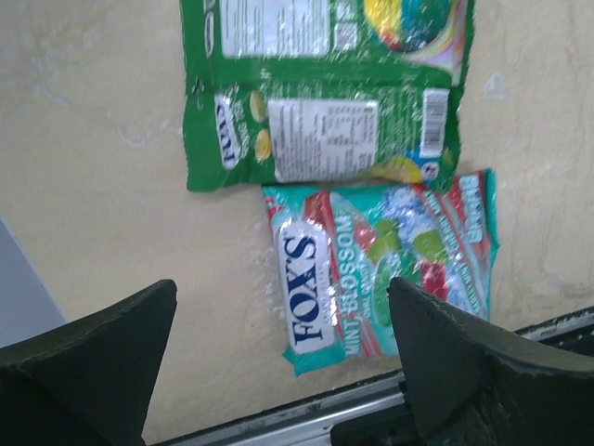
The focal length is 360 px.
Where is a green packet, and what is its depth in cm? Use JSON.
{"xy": [403, 42], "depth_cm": 19.0}
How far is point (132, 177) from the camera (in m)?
0.24
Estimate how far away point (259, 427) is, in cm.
29.9
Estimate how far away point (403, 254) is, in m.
0.22
